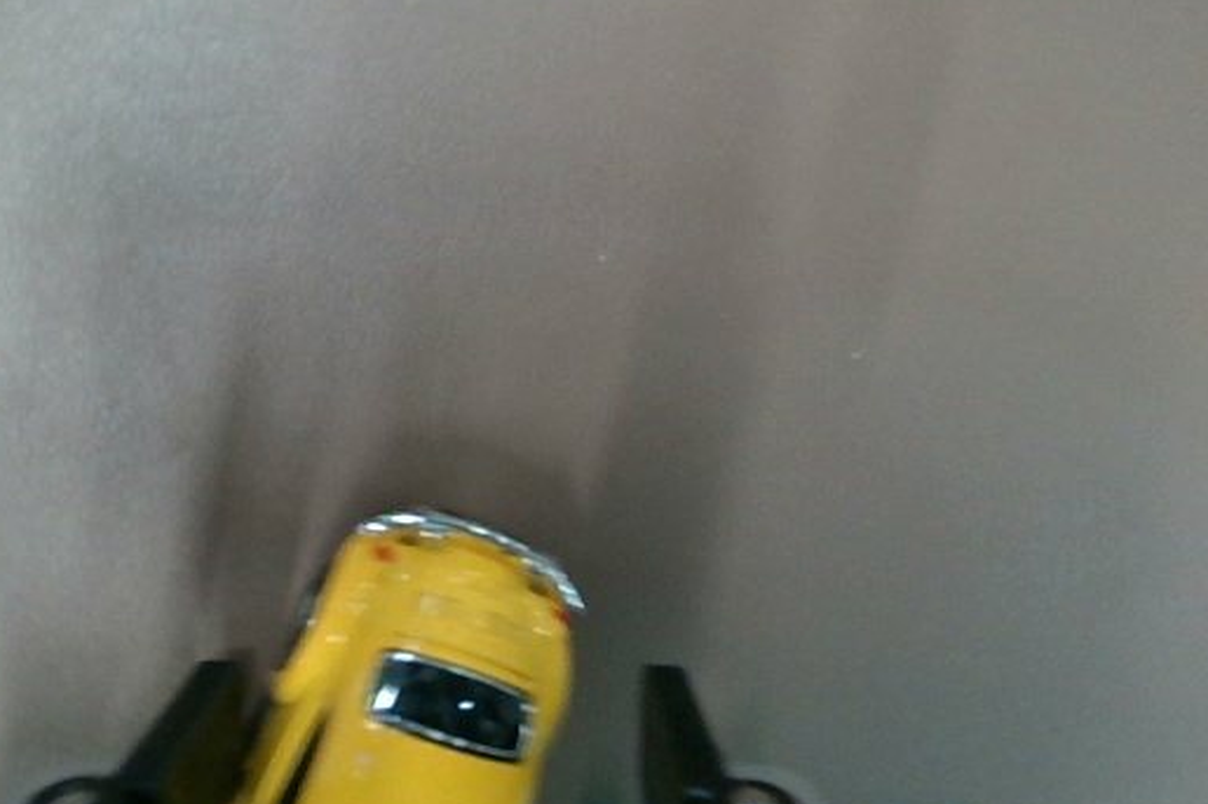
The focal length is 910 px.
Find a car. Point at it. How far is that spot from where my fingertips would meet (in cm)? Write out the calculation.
Where the fingertips would meet: pixel (445, 702), depth ≈ 16.4 cm
Car: pixel (418, 690), depth ≈ 12.7 cm
Ahead = object depth - fingertip depth = 12.7 - 16.4 = -3.7 cm
Right of the fingertips ≈ -0.1 cm
Down from the fingertips ≈ -1.6 cm
Straight-line distance = √(ahead² + right² + down²) = √((-3.7)² + (-0.1)² + (-1.6)²) = 4.0 cm
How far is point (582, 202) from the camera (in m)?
0.164
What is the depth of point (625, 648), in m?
0.173
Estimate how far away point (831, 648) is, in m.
0.183
